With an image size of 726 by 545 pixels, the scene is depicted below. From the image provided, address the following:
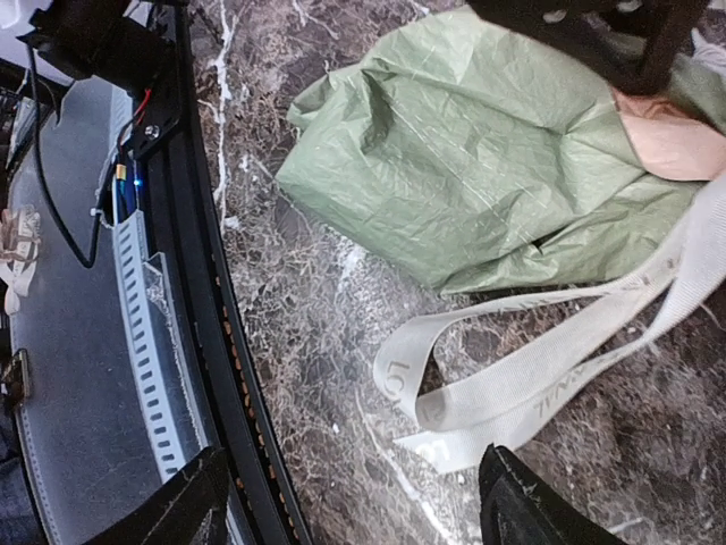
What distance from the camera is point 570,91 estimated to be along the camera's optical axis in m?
0.112

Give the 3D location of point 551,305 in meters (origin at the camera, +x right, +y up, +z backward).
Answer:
(0.090, -0.015, -0.160)

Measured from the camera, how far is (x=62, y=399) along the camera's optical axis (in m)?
0.332

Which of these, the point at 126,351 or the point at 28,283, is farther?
the point at 28,283

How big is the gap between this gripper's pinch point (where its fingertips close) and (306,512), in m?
0.139

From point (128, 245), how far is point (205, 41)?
197mm

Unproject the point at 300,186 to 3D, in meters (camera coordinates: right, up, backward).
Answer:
(-0.020, 0.033, -0.147)

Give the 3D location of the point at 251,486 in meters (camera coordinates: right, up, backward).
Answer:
(-0.065, -0.135, -0.217)

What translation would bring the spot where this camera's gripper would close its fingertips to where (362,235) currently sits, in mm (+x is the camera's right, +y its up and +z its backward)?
(3, 67, -57)

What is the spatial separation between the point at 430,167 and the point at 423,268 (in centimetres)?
3.9

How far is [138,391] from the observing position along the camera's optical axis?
0.268 m

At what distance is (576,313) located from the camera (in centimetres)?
15.4

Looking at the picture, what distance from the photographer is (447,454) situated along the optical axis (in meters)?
0.171

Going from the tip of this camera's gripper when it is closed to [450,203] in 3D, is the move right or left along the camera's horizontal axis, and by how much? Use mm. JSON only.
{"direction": "right", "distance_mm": 33}

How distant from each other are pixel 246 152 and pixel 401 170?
15.7cm

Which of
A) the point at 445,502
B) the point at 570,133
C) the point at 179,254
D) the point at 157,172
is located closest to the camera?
the point at 570,133

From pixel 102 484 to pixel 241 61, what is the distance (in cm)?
40.6

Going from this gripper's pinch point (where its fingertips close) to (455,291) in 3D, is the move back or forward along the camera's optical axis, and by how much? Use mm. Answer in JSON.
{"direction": "forward", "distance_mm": 59}

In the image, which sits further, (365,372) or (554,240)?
(365,372)

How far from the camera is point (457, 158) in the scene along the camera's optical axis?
5.13 inches

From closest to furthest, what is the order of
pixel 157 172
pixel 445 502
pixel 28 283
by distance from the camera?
pixel 445 502, pixel 157 172, pixel 28 283

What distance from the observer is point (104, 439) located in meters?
0.287

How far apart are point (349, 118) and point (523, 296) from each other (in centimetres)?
10.8

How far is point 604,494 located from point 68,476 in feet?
1.642

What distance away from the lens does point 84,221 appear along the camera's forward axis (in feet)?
1.127

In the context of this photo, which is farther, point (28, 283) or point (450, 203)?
point (28, 283)

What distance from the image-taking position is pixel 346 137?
0.129 m
